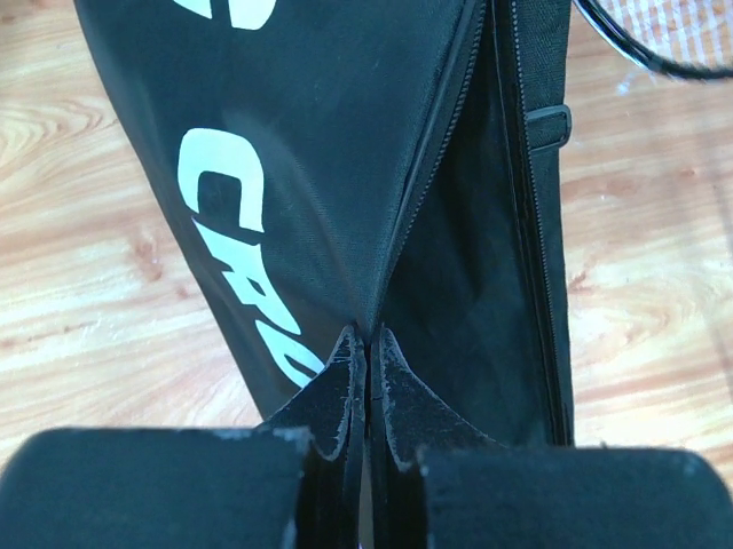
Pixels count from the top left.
In the real scene, point column 329, row 368 and point column 641, row 333 are separated by 30 centimetres, point to point.
Along the camera's viewing axis, point column 653, row 483 is 3 centimetres out.
Of point column 699, row 391 and point column 329, row 368, the one with the larger depth is point column 699, row 391.
The distance between the camera and point column 641, row 333 comes out to 33 centimetres.
By my estimate, point column 146, row 211 is 32 centimetres from the camera.
The z-distance from the camera to point column 717, row 278 is 34 centimetres.
